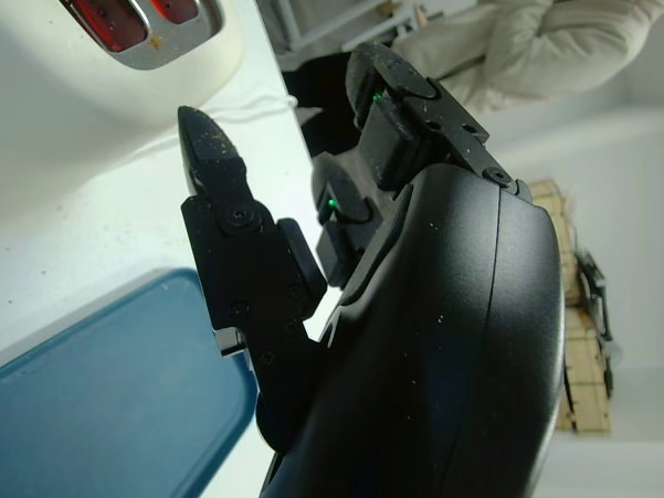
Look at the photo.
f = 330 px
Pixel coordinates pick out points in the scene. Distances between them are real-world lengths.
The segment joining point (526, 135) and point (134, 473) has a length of 3.61 metres.
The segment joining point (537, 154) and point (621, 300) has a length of 1.50 metres.
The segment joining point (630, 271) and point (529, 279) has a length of 3.78 metres.
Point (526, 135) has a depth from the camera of 3.04 metres.
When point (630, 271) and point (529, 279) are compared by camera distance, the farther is point (630, 271).
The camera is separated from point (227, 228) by 0.08 metres.
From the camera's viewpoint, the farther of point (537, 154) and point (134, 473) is point (537, 154).
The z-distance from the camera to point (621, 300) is 2.96 metres.
